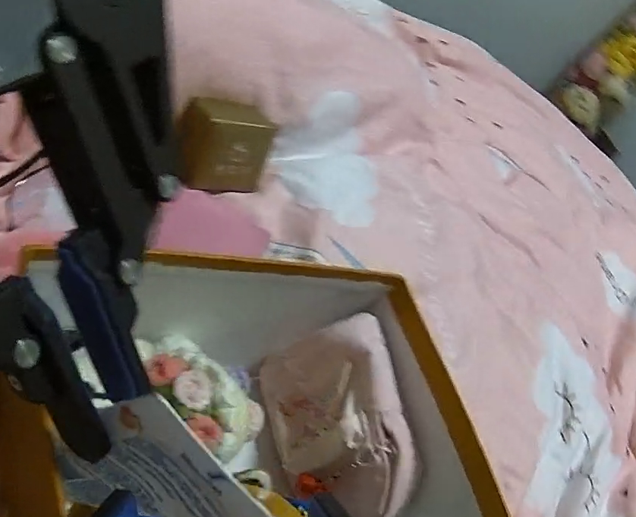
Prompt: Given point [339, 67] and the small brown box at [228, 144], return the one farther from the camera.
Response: point [339, 67]

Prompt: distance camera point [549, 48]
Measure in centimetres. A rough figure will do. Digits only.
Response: 203

